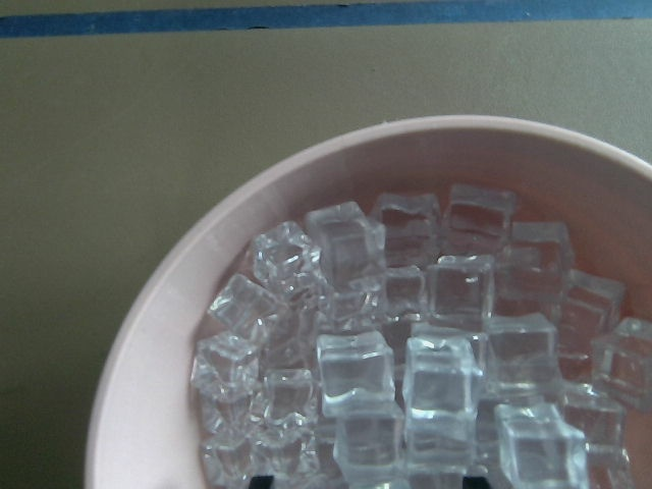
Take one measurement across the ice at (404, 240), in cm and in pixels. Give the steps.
Real size ~ 2.6 cm
Opposite edges: (404, 196), (404, 265)
Apparent size = 265 - 196 = 69 px
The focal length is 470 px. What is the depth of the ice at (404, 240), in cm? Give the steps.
Depth = focal length * real size / apparent size = 470 * 2.6 / 69 = 17.7 cm
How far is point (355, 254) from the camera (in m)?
0.170
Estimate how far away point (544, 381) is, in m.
0.167
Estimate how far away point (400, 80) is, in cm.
22.0
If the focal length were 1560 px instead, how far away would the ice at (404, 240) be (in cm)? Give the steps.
Depth = focal length * real size / apparent size = 1560 * 2.6 / 69 = 58.8 cm
